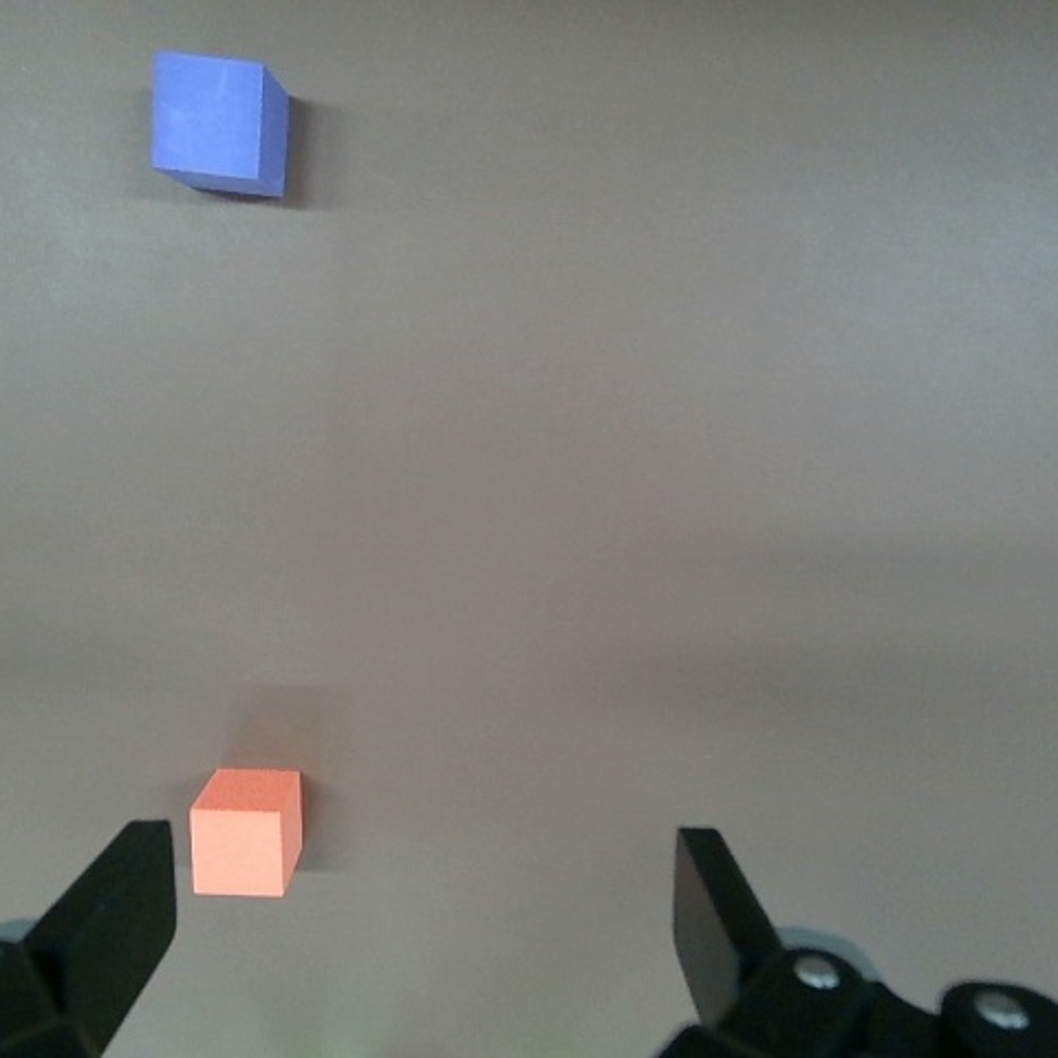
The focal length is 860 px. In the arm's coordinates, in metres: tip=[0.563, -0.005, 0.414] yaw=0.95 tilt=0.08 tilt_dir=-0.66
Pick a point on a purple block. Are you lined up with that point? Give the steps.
Purple block: at (221, 124)
Going straight down, the gripper lands at: (467, 503)
Gap right in the image ≈ -0.130 m
Gap up in the image ≈ 0.222 m
Image right, in the arm's axes = (cos(yaw), sin(yaw)) = (cos(0.95), sin(0.95)) = (0.582, 0.813)
Image up, in the arm's axes = (-sin(yaw), cos(yaw)) = (-0.813, 0.582)
Move = gap right * image right + gap up * image up = -0.130 * (0.582, 0.813) + 0.222 * (-0.813, 0.582) = (-0.256, 0.024) m
Target = tip + move = (0.563, -0.005) + (-0.256, 0.024) = (0.307, 0.019) m
Length of the move = sqrt((-0.256)^2 + 0.024^2) = 0.257 m
Lined up (within 0.02 m)? 0.257 >= 0.02, so no
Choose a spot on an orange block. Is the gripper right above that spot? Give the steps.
Orange block: at (245, 834)
Going straight down, the gripper lands at: (467, 503)
Gap right in the image ≈ -0.148 m
Gap up in the image ≈ -0.212 m
Image right, in the arm's axes = (cos(yaw), sin(yaw)) = (cos(0.95), sin(0.95)) = (0.582, 0.813)
Image up, in the arm's axes = (-sin(yaw), cos(yaw)) = (-0.813, 0.582)
Move = gap right * image right + gap up * image up = -0.148 * (0.582, 0.813) + (-0.212) * (-0.813, 0.582) = (0.086, -0.244) m
Target = tip + move = (0.563, -0.005) + (0.086, -0.244) = (0.649, -0.249) m
Length of the move = sqrt(0.086^2 + (-0.244)^2) = 0.259 m
Lined up (within 0.02 m)? 0.259 >= 0.02, so no
